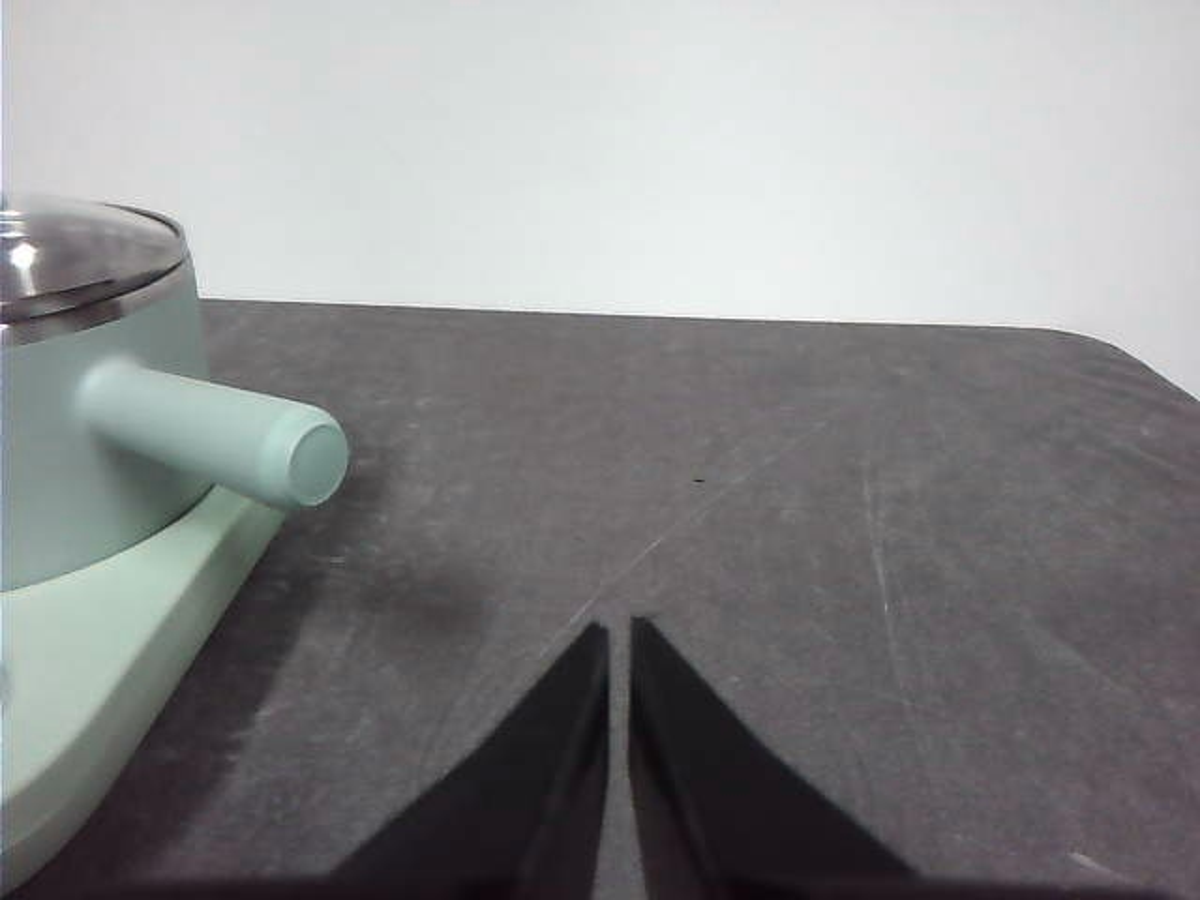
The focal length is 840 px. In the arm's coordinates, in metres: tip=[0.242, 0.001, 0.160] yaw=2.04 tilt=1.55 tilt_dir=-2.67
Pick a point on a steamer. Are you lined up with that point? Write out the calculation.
Steamer: at (75, 441)
Where the gripper would land, going straight down: below the image
Offset right in the image ≈ -0.170 m
Offset up in the image ≈ 0.143 m
Image right, in the arm's axes = (cos(yaw), sin(yaw)) = (cos(2.04), sin(2.04)) = (-0.452, 0.892)
Image up, in the arm's axes = (-sin(yaw), cos(yaw)) = (-0.892, -0.452)
Move = offset right * image right + offset up * image up = -0.170 * (-0.452, 0.892) + 0.143 * (-0.892, -0.452) = (-0.051, -0.216) m
New position = tip + move = (0.242, 0.001) + (-0.051, -0.216) = (0.191, -0.215) m
Distance to move = sqrt((-0.051)^2 + (-0.216)^2) = 0.222 m
Lined up (within 0.02 m)? 0.222 >= 0.02, so no
